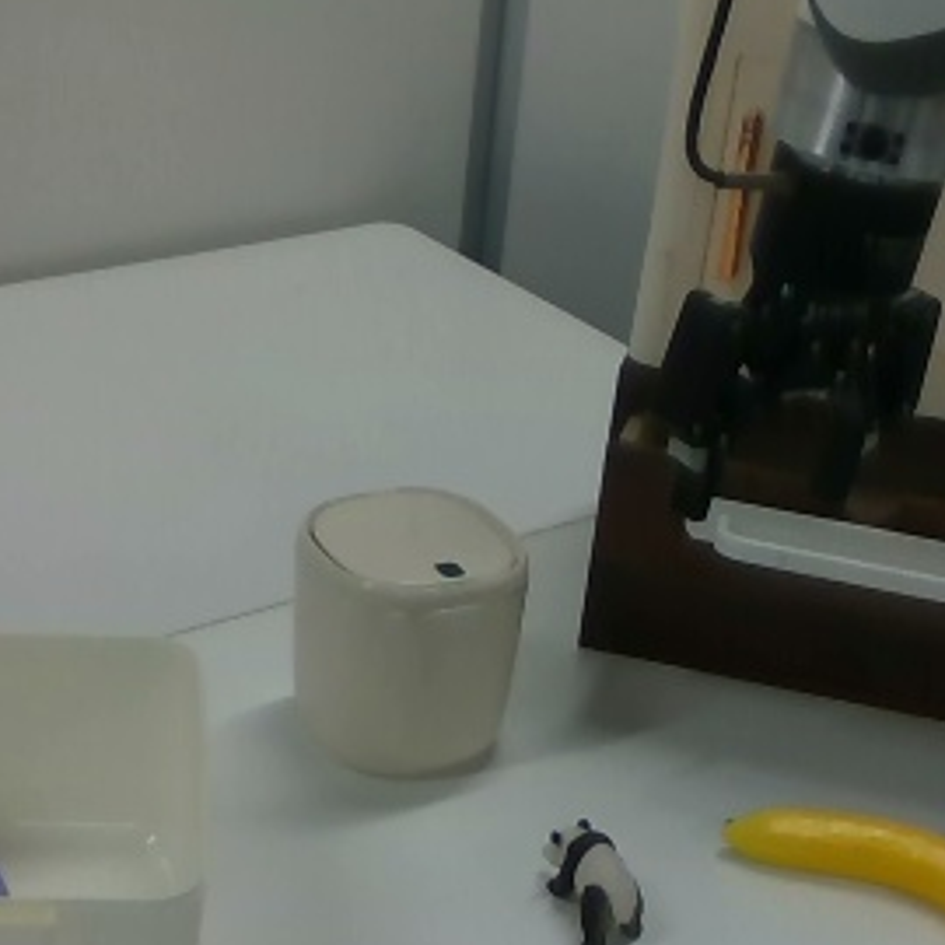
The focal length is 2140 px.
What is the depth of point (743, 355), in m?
0.970
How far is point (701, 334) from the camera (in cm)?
92.7
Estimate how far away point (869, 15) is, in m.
0.749
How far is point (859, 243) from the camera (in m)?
0.909
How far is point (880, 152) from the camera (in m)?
0.884
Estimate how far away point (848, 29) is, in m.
0.759
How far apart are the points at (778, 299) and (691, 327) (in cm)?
4.0
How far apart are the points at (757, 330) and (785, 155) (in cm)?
7.7
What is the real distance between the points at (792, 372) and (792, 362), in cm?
0.6
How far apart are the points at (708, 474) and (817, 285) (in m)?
0.097
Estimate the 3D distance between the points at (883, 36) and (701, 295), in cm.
19.1
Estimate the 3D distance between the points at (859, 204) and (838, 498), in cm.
16.9
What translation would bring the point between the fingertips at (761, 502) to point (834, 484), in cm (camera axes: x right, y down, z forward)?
3.8, -1.1, 1.9
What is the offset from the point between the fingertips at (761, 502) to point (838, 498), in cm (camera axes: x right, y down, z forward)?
4.0, -0.4, 1.8
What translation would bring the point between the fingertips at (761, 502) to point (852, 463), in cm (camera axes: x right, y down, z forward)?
4.5, -1.9, 0.8
